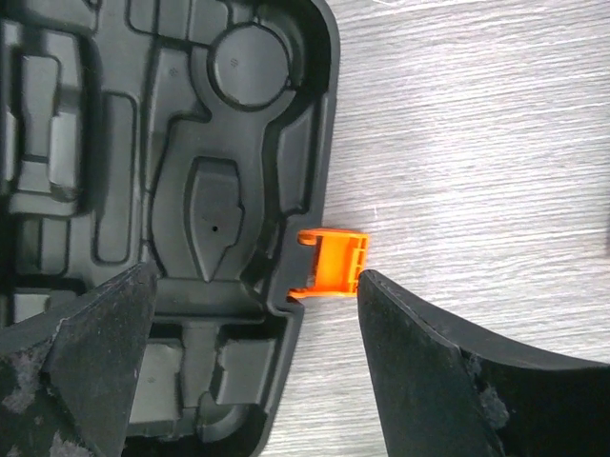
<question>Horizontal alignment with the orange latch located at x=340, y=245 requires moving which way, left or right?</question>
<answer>right</answer>
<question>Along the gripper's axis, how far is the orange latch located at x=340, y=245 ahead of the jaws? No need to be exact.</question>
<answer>approximately 0.04 m</answer>
